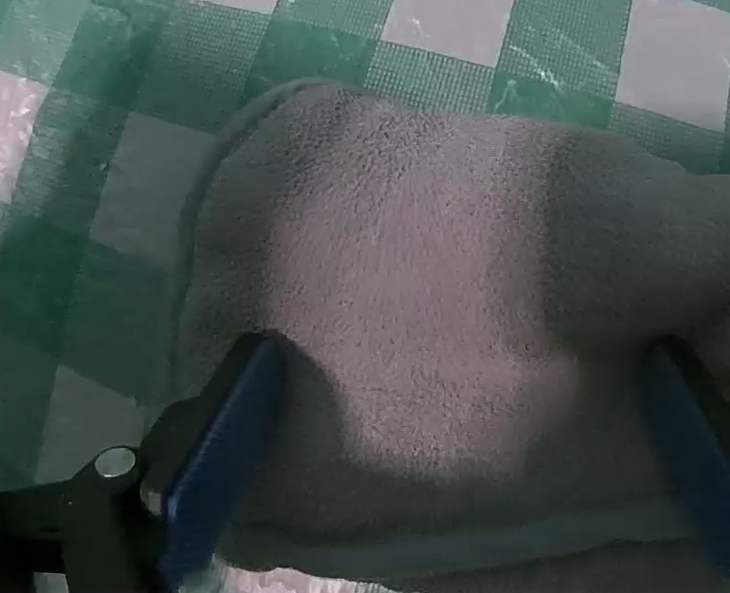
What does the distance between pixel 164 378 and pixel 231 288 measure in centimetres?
3.0

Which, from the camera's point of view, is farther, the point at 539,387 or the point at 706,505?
the point at 539,387

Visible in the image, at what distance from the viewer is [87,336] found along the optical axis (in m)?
0.139

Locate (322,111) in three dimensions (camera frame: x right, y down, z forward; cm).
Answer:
(-1.0, -4.0, 12.4)

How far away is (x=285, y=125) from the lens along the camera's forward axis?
0.124 meters

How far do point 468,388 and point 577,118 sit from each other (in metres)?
0.067

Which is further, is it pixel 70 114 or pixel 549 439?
pixel 70 114

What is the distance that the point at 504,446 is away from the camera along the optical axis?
0.362 feet

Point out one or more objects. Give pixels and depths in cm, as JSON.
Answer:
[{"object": "grey fleece mitten", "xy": [489, 266], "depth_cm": 10.9}]

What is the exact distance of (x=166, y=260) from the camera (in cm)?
13.7

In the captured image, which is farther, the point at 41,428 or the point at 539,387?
the point at 41,428

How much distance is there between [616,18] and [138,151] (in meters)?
0.125

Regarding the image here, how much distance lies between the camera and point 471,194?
4.36 inches

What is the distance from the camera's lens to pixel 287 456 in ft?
0.389

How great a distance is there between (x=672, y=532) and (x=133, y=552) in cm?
9.8

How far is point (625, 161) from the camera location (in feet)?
0.339

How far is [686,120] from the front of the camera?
119 millimetres

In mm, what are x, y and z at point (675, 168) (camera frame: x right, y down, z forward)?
(61, -24, 103)
